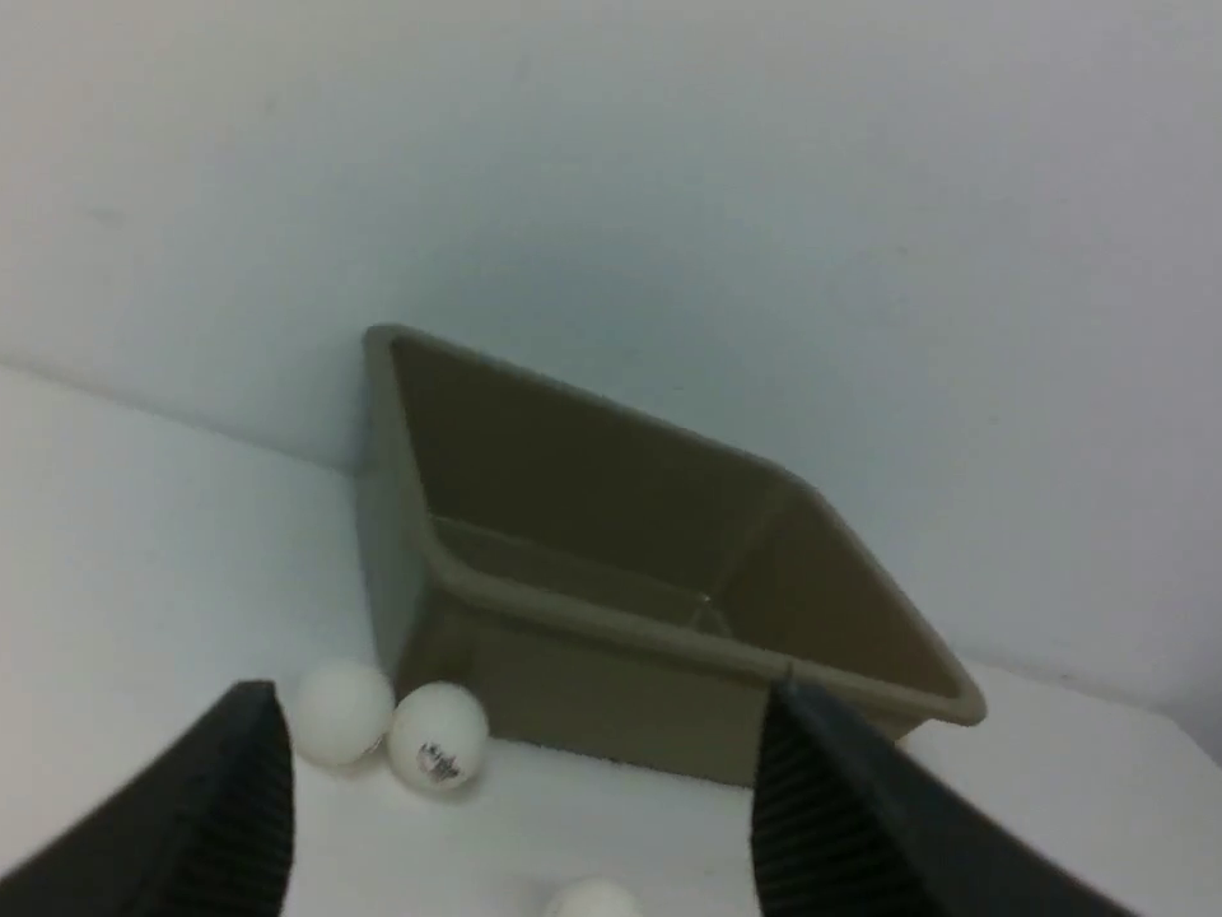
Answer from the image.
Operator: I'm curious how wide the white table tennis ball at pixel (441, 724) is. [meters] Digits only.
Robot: 0.037
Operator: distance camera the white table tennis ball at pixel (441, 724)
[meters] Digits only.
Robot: 0.439
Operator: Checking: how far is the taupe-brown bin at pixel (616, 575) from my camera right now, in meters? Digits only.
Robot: 0.676
